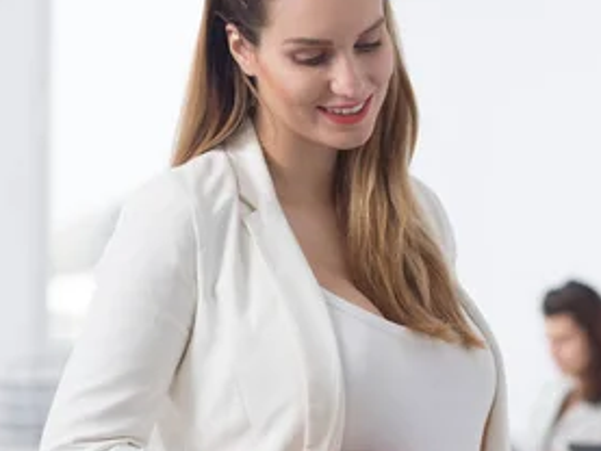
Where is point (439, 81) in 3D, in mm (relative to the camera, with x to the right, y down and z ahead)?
(460, -478, 10699)

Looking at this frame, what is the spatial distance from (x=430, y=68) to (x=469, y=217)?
1.80 ft

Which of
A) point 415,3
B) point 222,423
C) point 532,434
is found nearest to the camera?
point 222,423

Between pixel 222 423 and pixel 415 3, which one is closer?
pixel 222 423

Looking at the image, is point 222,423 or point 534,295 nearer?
point 222,423

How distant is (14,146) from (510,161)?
1.57 meters

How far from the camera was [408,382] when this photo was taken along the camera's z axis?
2.43 metres

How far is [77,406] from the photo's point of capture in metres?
2.34

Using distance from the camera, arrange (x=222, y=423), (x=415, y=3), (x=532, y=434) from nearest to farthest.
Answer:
(x=222, y=423)
(x=532, y=434)
(x=415, y=3)

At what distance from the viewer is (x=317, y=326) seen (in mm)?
2373

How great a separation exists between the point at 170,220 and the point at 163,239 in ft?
0.07

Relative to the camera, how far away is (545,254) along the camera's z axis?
1006 cm

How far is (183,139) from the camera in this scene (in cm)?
258

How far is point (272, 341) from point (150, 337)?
0.30ft

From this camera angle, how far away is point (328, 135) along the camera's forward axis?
246 centimetres

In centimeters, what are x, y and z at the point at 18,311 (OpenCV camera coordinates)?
(-88, 27, 1016)

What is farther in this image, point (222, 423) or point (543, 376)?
point (543, 376)

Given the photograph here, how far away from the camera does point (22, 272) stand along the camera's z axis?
1020cm

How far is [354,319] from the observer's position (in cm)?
243

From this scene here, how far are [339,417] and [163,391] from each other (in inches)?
5.1

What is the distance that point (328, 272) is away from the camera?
2.53 metres

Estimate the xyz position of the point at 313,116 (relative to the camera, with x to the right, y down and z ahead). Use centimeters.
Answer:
(1, -8, 245)

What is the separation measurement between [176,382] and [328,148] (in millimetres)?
296
